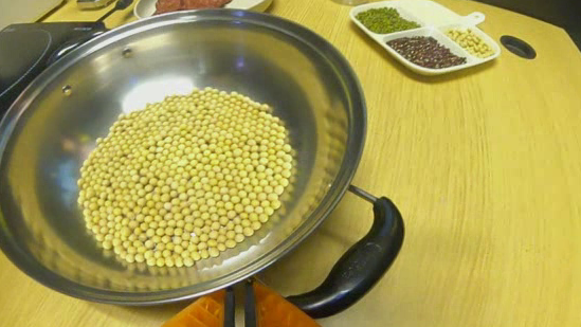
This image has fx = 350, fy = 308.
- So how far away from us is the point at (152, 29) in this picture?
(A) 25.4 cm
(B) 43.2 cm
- A
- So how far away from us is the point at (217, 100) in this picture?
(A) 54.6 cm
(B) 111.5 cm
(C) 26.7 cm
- C
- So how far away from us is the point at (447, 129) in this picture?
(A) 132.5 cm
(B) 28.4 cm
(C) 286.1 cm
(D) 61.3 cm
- B
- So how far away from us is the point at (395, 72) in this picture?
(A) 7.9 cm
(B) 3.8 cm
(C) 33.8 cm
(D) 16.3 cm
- C
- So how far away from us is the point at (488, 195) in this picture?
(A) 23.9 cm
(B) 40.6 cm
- A
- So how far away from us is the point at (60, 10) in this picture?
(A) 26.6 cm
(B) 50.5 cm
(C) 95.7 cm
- B
